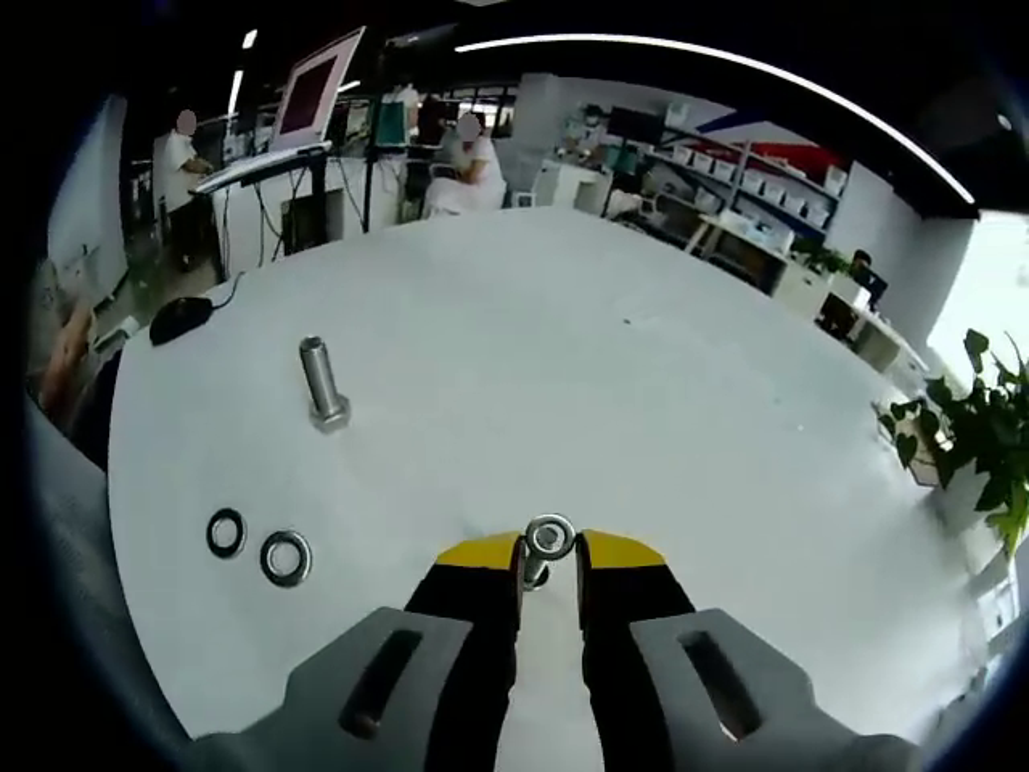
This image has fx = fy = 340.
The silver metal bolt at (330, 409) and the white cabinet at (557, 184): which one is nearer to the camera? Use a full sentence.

Of the silver metal bolt at (330, 409) and the white cabinet at (557, 184), the one in front from the camera's view is the silver metal bolt.

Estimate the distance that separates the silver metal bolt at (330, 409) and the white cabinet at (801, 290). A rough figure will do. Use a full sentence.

The estimated distance from the white cabinet at (801, 290) to the silver metal bolt at (330, 409) is 287 cm.

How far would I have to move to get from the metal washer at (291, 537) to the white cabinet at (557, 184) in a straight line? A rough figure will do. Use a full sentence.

Going straight from the metal washer at (291, 537) to the white cabinet at (557, 184) covers 345 cm.

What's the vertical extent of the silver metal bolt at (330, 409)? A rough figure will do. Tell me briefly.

The silver metal bolt at (330, 409) stands 7 cm high.

